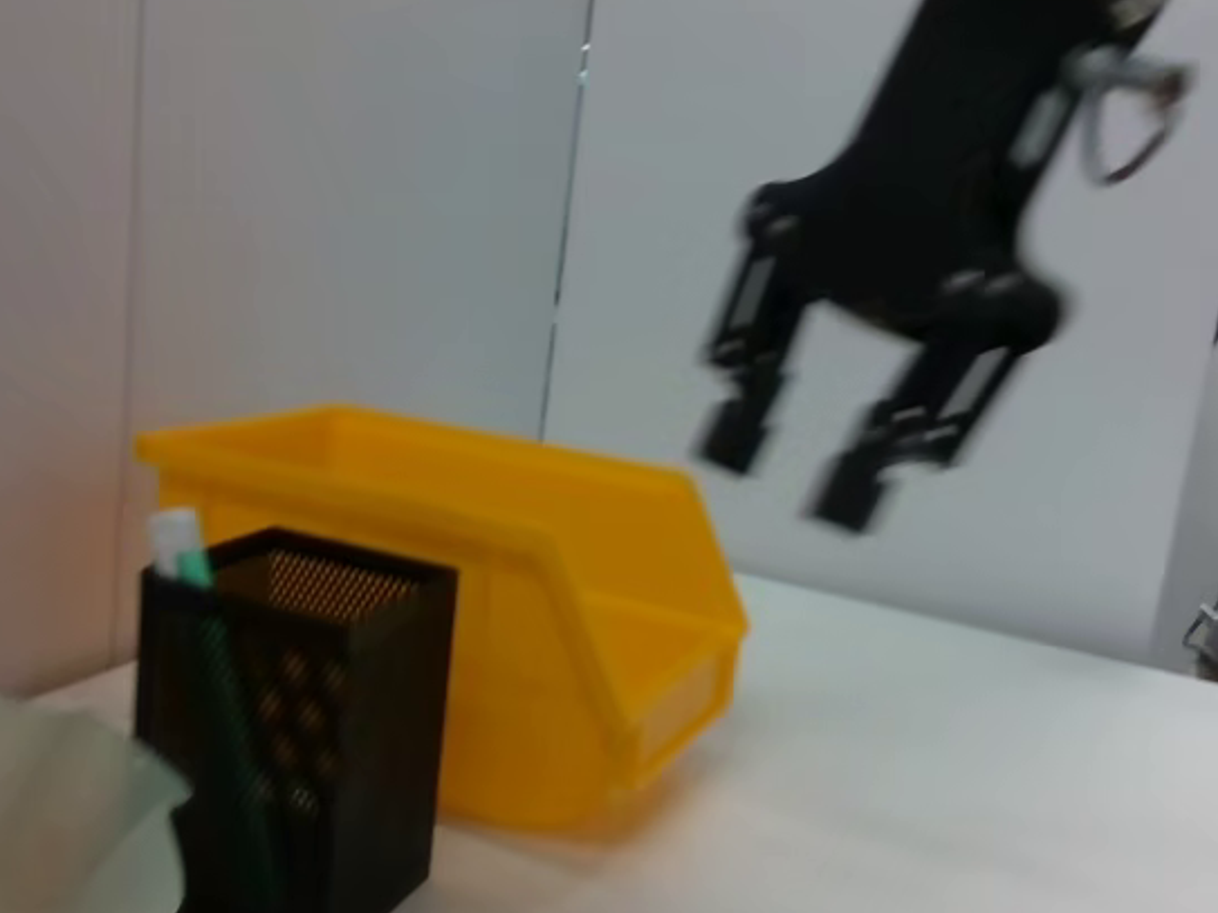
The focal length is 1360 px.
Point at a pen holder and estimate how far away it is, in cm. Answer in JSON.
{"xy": [297, 678], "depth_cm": 38.6}
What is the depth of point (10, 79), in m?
0.514
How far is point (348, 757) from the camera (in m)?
0.391
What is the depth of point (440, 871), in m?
0.469
